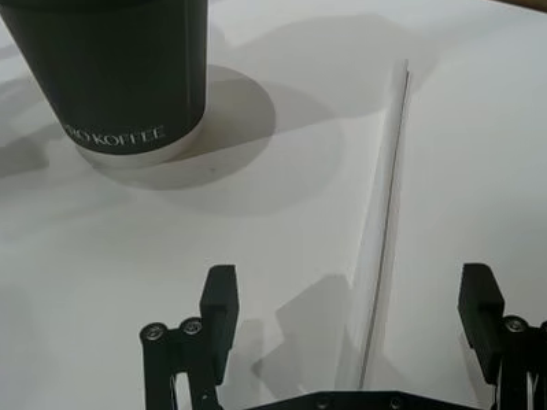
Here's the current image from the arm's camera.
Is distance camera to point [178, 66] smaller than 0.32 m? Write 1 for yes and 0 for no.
1
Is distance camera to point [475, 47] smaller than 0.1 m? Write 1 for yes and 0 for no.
0
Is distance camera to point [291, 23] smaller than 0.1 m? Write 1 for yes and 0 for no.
0
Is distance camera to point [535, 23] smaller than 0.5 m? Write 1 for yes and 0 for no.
1
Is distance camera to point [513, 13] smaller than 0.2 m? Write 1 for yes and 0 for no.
0
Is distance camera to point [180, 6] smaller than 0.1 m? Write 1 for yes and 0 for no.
0
